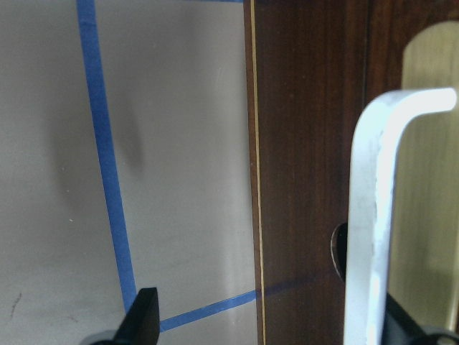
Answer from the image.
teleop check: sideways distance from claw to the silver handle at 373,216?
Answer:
1.4 inches to the right
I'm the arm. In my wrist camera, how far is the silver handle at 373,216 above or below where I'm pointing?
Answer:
1.9 inches up
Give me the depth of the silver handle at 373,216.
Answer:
about 4.4 inches
